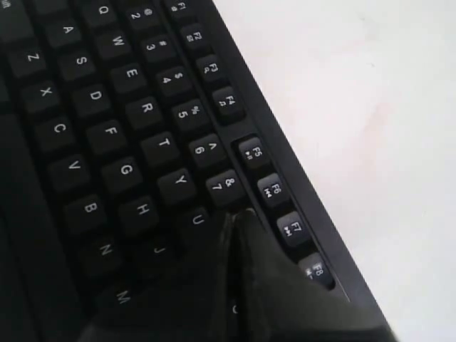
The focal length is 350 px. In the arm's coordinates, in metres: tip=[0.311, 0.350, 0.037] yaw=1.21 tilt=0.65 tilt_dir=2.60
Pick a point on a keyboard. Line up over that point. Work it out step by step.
Keyboard: at (151, 132)
Going straight down, the gripper lands at: (220, 256)
Error right in the picture ≈ -0.033 m
Error up in the picture ≈ 0.053 m
Picture right, in the arm's axes = (cos(yaw), sin(yaw)) = (cos(1.21), sin(1.21)) = (0.353, 0.936)
Picture up, in the arm's axes = (-sin(yaw), cos(yaw)) = (-0.936, 0.353)
Move = error right × picture right + error up × picture up = -0.033 × (0.353, 0.936) + 0.053 × (-0.936, 0.353) = (-0.061, -0.012) m
Target = tip + move = (0.311, 0.350) + (-0.061, -0.012) = (0.250, 0.338) m
Length of the move = √((-0.061)² + (-0.012)²) = 0.062 m
Already lined up (within 0.02 m)? 0.062 ≥ 0.02, so no
